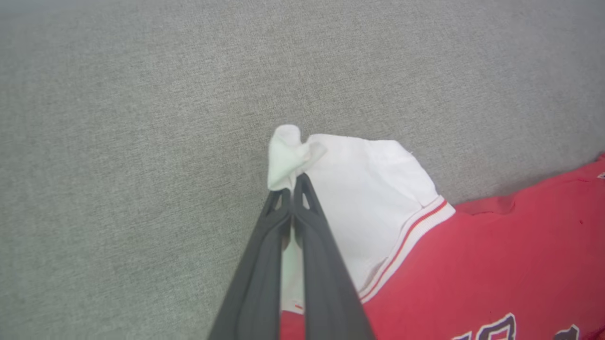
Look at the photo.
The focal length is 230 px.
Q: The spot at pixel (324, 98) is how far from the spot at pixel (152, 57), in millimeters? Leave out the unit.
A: 144
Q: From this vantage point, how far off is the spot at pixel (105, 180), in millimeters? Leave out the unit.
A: 156
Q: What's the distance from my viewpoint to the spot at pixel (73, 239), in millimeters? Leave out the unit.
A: 145
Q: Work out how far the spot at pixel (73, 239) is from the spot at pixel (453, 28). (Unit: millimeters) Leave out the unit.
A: 373
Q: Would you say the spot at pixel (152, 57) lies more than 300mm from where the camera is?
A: No.
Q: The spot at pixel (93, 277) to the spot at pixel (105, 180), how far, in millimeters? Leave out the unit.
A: 63
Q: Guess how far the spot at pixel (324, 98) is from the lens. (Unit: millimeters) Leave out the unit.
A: 192
